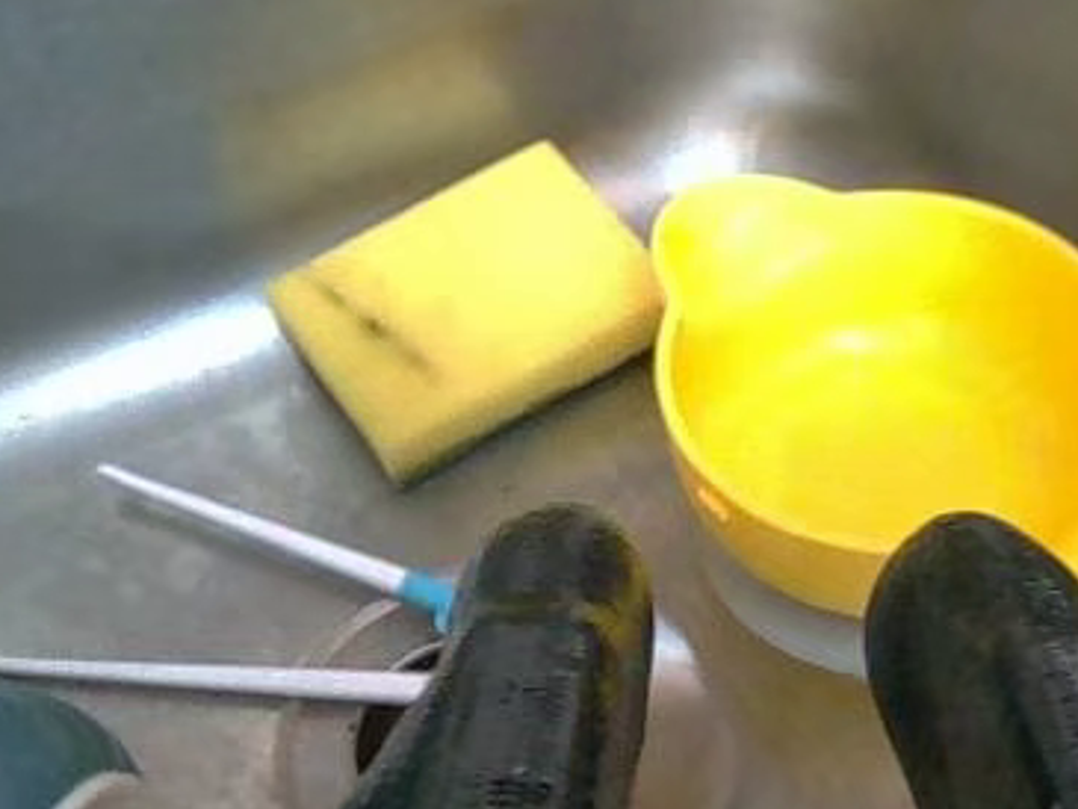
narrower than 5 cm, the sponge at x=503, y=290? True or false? False.
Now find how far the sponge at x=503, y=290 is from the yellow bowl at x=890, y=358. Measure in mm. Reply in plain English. The Euclidean distance from the yellow bowl at x=890, y=358 to the sponge at x=503, y=290 measures 101 mm.
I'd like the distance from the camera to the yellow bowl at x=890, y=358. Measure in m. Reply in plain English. The estimated depth of the yellow bowl at x=890, y=358 from the camera is 0.28 m.
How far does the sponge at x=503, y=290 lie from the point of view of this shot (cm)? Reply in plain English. The sponge at x=503, y=290 has a depth from the camera of 31 cm.
